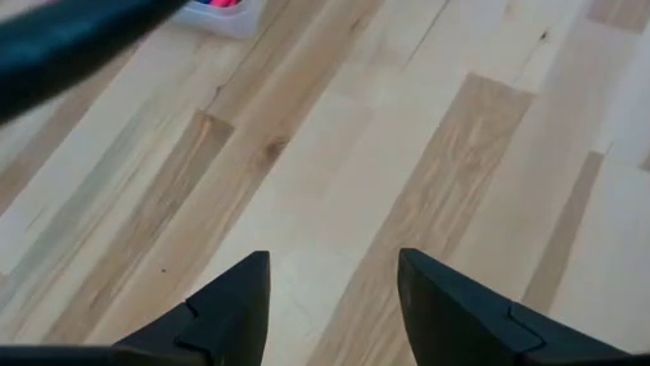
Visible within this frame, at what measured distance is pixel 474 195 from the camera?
0.271 meters

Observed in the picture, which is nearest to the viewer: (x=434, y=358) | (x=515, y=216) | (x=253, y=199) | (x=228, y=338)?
(x=228, y=338)

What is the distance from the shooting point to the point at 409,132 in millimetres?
295

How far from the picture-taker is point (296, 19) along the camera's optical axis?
0.351 metres

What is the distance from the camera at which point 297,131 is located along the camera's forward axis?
12.11 inches

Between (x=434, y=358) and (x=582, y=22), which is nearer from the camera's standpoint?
(x=434, y=358)

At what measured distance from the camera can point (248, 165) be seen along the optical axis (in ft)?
0.990

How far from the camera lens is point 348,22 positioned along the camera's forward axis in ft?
1.122

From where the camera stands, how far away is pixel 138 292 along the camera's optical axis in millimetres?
273

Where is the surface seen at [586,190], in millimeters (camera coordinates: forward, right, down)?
(264, 160, 5)

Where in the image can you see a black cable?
(26,46)

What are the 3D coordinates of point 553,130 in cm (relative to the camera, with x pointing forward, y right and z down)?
(28.3, 14.9, -3.4)

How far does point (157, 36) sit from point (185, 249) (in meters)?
0.203

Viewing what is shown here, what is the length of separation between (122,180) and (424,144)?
8.86 inches

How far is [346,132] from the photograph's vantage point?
30.2cm

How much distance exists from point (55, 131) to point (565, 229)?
1.270 feet

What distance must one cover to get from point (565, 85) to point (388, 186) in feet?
0.461

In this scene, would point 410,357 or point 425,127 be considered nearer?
point 410,357
